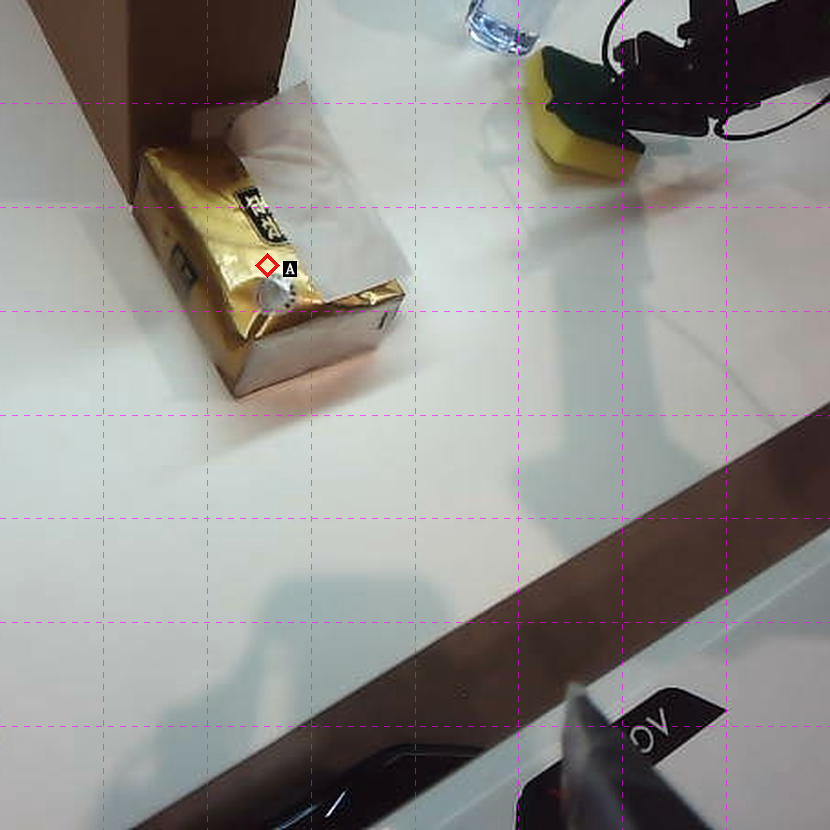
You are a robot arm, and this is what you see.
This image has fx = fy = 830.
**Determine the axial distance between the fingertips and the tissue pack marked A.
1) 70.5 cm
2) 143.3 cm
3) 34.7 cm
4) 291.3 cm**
3

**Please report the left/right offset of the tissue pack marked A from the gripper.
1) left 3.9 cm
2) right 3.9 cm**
1

